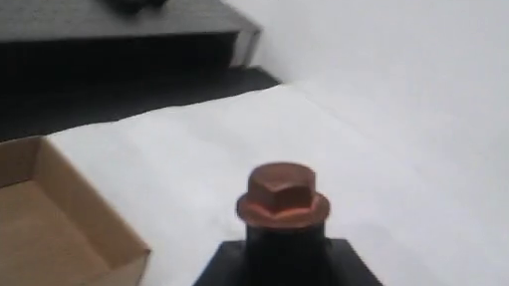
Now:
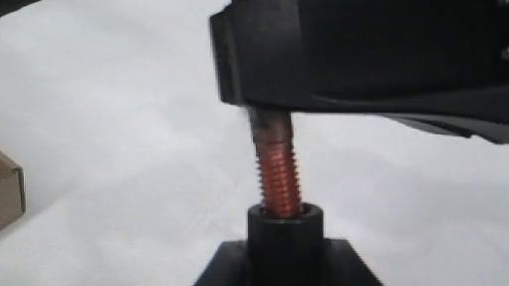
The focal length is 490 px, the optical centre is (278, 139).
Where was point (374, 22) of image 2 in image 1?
moved
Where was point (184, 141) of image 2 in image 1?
hidden
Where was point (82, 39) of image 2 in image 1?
[188, 146]
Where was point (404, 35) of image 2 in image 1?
moved
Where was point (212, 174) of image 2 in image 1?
hidden
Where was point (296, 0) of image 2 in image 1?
moved
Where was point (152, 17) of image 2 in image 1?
[246, 137]
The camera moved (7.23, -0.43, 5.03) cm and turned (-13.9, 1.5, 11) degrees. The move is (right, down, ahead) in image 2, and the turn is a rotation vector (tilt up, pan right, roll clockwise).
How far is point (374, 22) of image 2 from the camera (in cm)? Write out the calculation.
In image 1: it moved, so can't triangulate
Depth by eye ~ 9.6 cm
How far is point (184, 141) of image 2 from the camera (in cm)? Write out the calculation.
In image 1: hidden, so can't triangulate
Depth by eye ~ 44.9 cm
